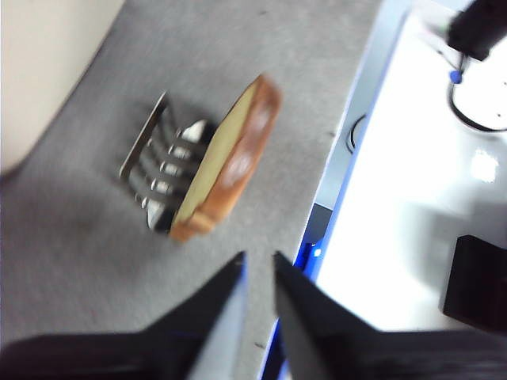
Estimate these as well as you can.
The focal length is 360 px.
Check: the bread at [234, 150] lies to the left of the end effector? Yes.
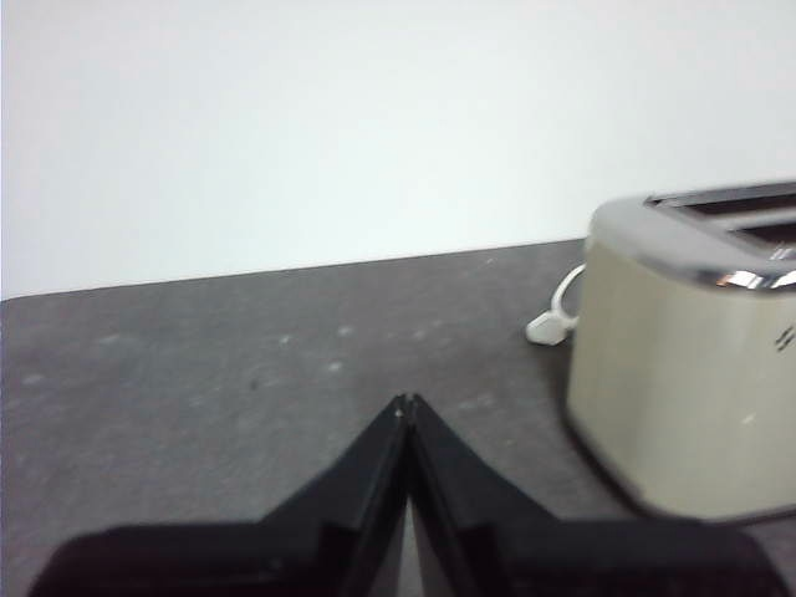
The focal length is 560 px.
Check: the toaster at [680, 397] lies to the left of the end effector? No.
